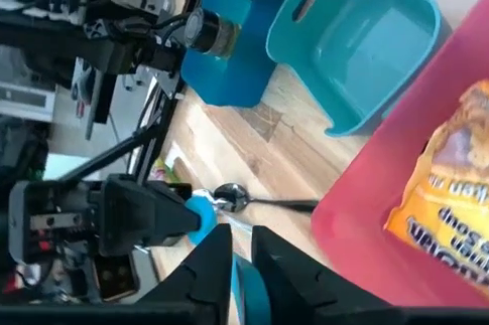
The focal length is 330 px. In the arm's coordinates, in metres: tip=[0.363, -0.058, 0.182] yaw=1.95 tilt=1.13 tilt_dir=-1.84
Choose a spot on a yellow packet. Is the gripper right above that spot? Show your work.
Yellow packet: pixel (464, 216)
Going straight down, the gripper lands at: (462, 245)
Offset right in the picture ≈ 0.003 m
Offset up in the picture ≈ 0.016 m
Picture right, in the arm's axes = (cos(yaw), sin(yaw)) = (cos(1.95), sin(1.95)) = (-0.370, 0.929)
Picture up, in the arm's axes = (-sin(yaw), cos(yaw)) = (-0.929, -0.370)
Move = offset right × picture right + offset up × picture up = 0.003 × (-0.370, 0.929) + 0.016 × (-0.929, -0.370) = (-0.016, -0.003) m
Target = tip + move = (0.363, -0.058) + (-0.016, -0.003) = (0.347, -0.061) m
Length of the move = √((-0.016)² + (-0.003)²) = 0.016 m
Lined up (within 0.02 m)? 0.016 < 0.02, so yes
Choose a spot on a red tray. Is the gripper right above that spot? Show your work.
Red tray: pixel (391, 270)
Going straight down, the gripper lands at: (462, 245)
Offset right in the picture ≈ -0.059 m
Offset up in the picture ≈ -0.015 m
Picture right, in the arm's axes = (cos(yaw), sin(yaw)) = (cos(1.95), sin(1.95)) = (-0.370, 0.929)
Picture up, in the arm's axes = (-sin(yaw), cos(yaw)) = (-0.929, -0.370)
Move = offset right × picture right + offset up × picture up = -0.059 × (-0.370, 0.929) + (-0.015) × (-0.929, -0.370) = (0.036, -0.049) m
Target = tip + move = (0.363, -0.058) + (0.036, -0.049) = (0.399, -0.107) m
Length of the move = √(0.036² + (-0.049)²) = 0.061 m
Lined up (within 0.02 m)? 0.061 ≥ 0.02, so no
